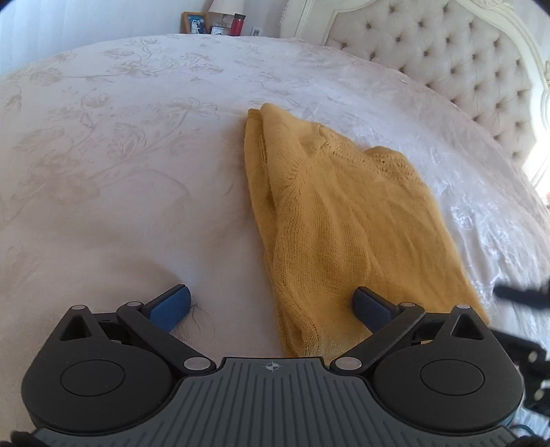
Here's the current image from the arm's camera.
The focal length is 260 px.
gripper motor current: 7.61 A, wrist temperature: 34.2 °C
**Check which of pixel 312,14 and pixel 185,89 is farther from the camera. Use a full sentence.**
Of pixel 312,14 and pixel 185,89, the more distant from the viewpoint is pixel 312,14.

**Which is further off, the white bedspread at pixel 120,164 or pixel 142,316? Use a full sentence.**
Out of the white bedspread at pixel 120,164 and pixel 142,316, the one further from the camera is the white bedspread at pixel 120,164.

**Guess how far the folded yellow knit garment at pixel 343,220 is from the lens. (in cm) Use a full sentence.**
The folded yellow knit garment at pixel 343,220 is at a depth of 16.9 centimetres.

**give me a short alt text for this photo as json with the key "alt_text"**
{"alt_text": "a mustard-yellow garment folded on a pale bedspread, with black gripper fingers in the foreground"}

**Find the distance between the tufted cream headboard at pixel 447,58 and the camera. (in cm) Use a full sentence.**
The tufted cream headboard at pixel 447,58 has a depth from the camera of 83.9 centimetres.

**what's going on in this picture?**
a black gripper is reaching over a bed with a pale cover, where a folded mustard-yellow garment is lying.

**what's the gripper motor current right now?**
the gripper motor current is 7.61 A.

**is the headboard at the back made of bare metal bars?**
no, it's a padded, tufted headboard in a pale cream colour.

